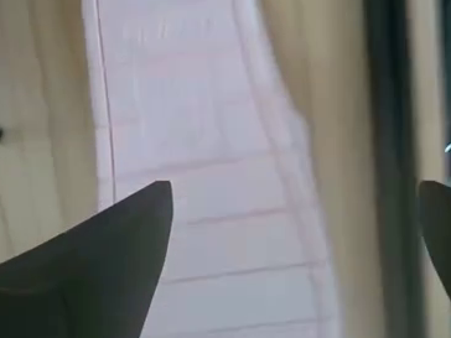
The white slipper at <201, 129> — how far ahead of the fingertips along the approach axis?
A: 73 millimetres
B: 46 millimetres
A
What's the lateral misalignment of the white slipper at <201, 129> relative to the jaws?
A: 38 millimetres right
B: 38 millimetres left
B
